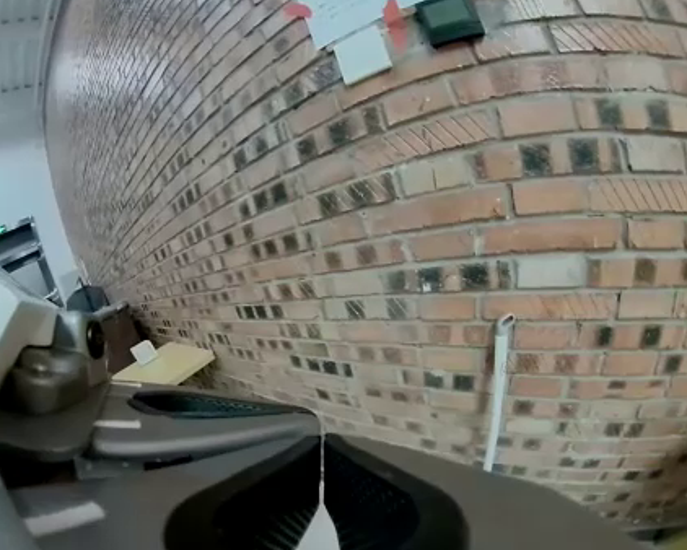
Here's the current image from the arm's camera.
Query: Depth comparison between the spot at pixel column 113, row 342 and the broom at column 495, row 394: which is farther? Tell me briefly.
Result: The spot at pixel column 113, row 342, by depth.
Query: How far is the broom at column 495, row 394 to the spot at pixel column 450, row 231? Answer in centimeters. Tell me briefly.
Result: Roughly 32.8 centimeters.
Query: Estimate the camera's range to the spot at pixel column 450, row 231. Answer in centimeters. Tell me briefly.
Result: Roughly 41.8 centimeters.
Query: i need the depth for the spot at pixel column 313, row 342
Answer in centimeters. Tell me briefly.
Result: It's about 66.8 centimeters away.
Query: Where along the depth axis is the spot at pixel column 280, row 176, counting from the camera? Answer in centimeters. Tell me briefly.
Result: Somewhere near 54.5 centimeters.
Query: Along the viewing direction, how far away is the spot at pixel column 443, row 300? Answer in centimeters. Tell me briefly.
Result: 45.6 centimeters, roughly.
